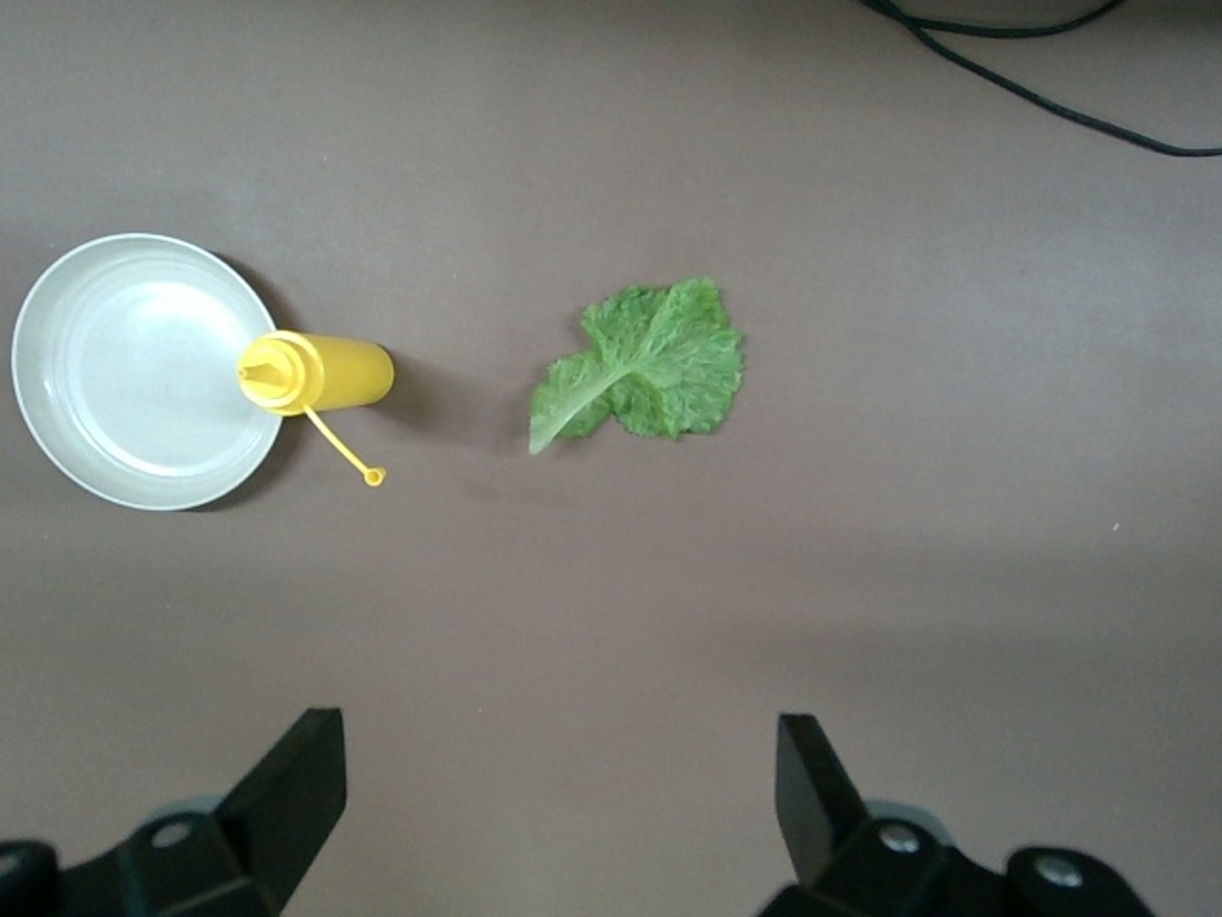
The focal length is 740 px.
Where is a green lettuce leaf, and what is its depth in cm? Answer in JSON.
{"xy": [659, 367], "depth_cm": 52.9}
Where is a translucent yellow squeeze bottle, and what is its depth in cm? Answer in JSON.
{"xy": [294, 373], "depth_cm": 40.0}
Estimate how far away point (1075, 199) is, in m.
0.529
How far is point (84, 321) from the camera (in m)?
0.538
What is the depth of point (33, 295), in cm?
51.9
